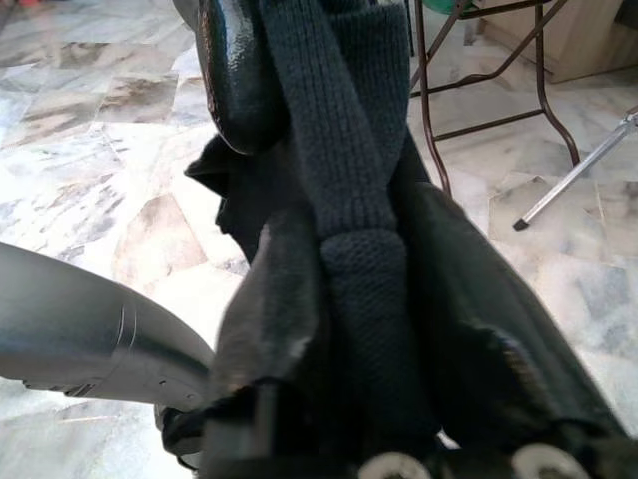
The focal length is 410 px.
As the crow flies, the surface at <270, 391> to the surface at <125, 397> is 327 millimeters.
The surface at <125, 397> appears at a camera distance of 340 millimeters.
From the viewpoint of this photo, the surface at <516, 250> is 1015 millimeters away.
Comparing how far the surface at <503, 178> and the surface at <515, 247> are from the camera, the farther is the surface at <503, 178>.
